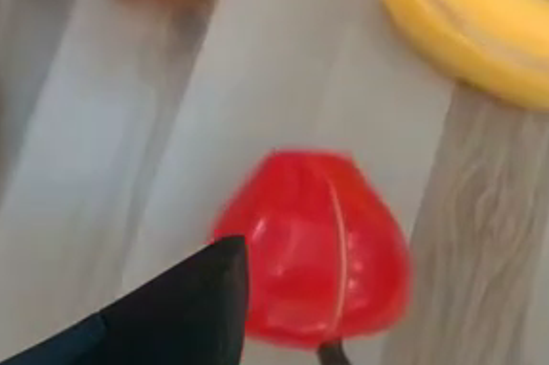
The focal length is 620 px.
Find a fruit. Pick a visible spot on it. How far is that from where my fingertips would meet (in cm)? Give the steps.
Where the fingertips would meet: pixel (400, 259), depth ≈ 11.0 cm
Fruit: pixel (307, 270), depth ≈ 15.8 cm
Forward = object depth - fingertip depth = 15.8 - 11.0 = 4.8 cm
Right of the fingertips ≈ -1.9 cm
Down from the fingertips ≈ 1.1 cm
Distance = sqrt(forward^2 + right^2 + down^2) = sqrt(4.8^2 + (-1.9)^2 + 1.1^2) = 5.3 cm
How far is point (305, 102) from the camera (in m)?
0.212
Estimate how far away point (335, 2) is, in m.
0.217
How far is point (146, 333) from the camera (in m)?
0.069
